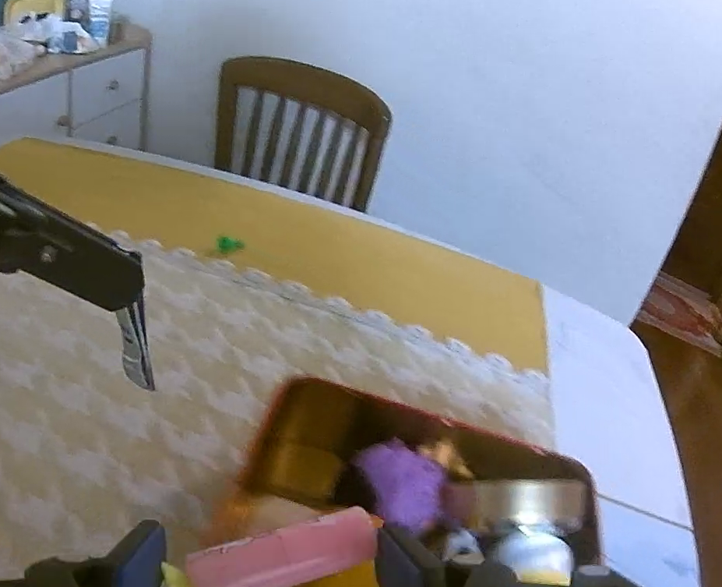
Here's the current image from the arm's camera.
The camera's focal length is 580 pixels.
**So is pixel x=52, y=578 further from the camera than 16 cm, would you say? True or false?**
false

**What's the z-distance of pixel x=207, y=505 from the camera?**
28.8 cm

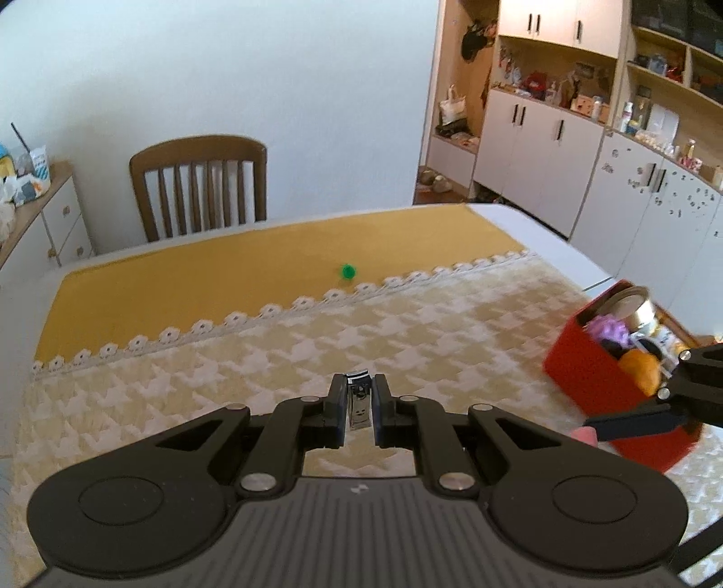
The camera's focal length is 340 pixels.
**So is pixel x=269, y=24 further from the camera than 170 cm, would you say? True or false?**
false

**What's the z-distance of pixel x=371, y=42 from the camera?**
90.0 cm

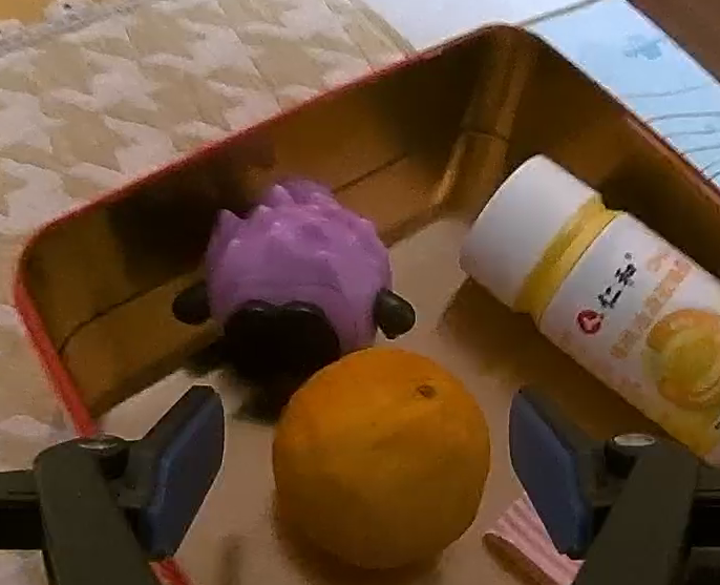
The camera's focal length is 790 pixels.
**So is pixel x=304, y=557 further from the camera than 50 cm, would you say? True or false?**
false

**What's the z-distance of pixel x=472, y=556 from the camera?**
21.5 cm

